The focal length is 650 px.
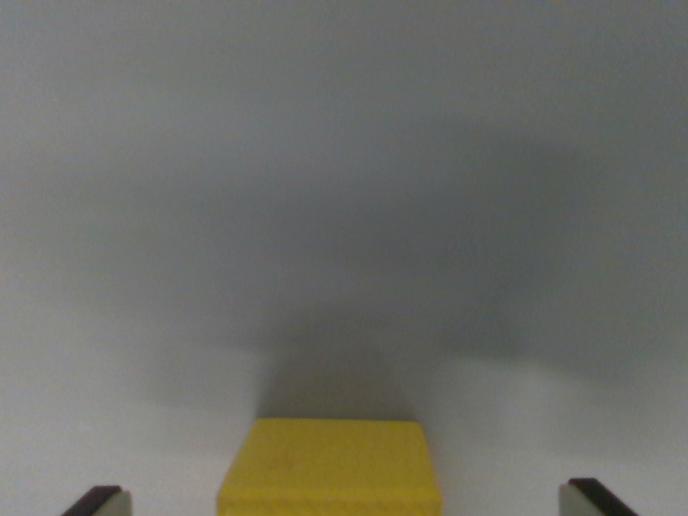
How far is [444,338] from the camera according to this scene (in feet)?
0.541

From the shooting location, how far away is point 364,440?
0.153 meters

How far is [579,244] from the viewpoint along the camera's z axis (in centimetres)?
16.2

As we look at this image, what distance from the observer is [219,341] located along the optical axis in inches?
6.53

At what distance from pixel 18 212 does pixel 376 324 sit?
9.3 cm

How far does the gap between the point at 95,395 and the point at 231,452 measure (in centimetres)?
3.7

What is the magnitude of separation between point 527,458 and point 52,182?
0.449ft

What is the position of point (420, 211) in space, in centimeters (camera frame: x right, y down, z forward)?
(1.8, -1.3, 16.2)

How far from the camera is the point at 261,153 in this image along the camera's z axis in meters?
0.161

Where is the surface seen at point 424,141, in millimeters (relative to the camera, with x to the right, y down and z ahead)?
(18, -30, 160)

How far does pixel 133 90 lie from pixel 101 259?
0.138ft

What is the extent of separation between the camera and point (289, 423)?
163 mm

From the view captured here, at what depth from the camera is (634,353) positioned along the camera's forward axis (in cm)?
16.5

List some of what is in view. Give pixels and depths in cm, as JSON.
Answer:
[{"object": "yellow cube", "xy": [330, 467], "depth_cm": 13.7}]

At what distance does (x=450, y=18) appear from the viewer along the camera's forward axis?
0.157 meters
